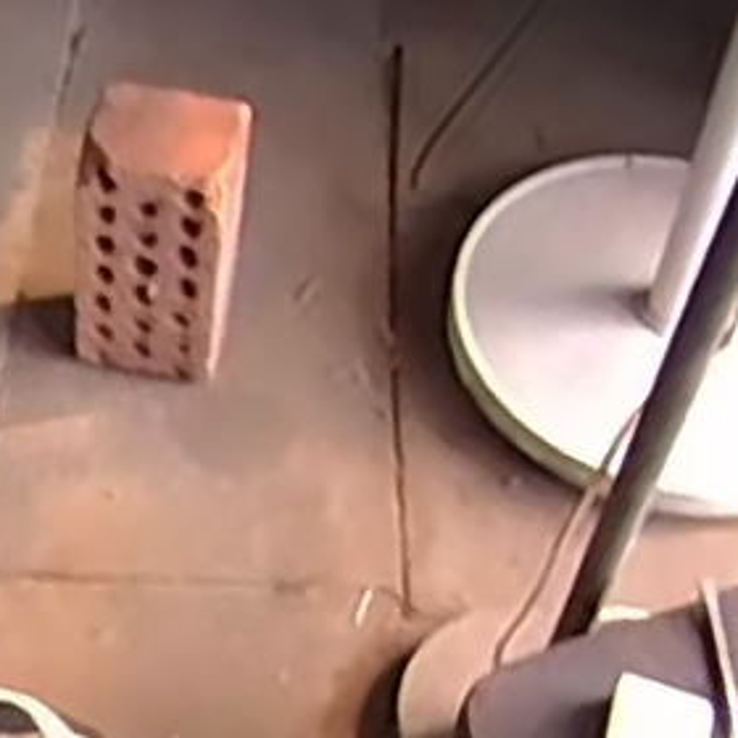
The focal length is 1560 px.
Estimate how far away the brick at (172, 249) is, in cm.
115.8
